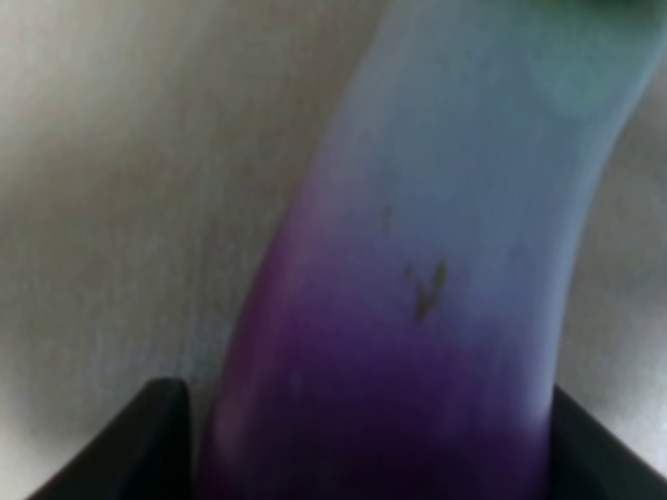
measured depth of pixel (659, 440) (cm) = 12
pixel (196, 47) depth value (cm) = 11
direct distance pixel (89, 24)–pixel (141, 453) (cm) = 6
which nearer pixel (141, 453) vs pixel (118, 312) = pixel (141, 453)
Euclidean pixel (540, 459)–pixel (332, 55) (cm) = 6
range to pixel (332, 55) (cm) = 11
